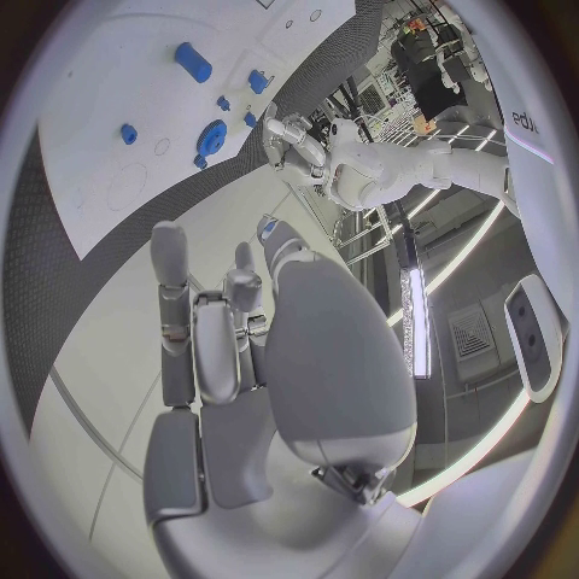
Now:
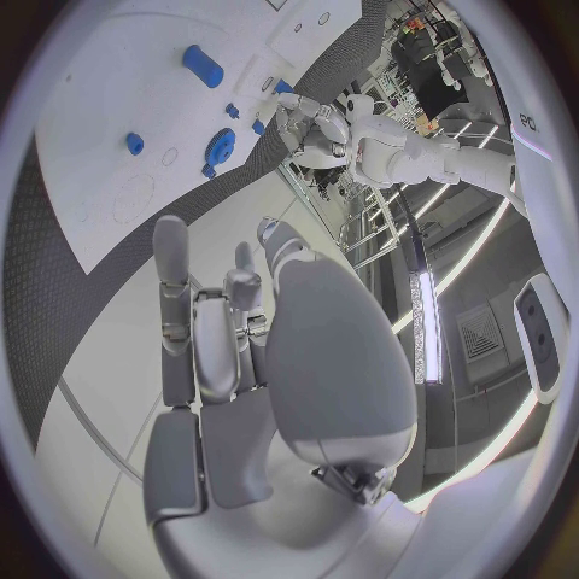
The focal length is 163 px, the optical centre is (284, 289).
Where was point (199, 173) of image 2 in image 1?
[191, 163]
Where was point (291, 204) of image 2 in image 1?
[285, 198]
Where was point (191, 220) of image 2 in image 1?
[184, 209]
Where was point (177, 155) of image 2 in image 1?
[170, 145]
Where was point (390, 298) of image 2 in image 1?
[382, 295]
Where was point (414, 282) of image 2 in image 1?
[404, 279]
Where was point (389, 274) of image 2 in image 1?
[382, 271]
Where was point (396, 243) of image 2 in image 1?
[389, 240]
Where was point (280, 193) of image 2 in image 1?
[274, 186]
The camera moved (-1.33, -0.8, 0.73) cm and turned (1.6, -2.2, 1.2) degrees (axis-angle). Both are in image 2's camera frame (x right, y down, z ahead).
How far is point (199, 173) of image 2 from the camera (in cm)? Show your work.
Same point in image 1: (191, 163)
Lens distortion: too large to triangulate
Estimated depth ≈ 25.1 cm
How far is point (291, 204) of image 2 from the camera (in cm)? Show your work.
Same point in image 1: (285, 198)
Lens distortion: too large to triangulate
Estimated depth ≈ 140.0 cm
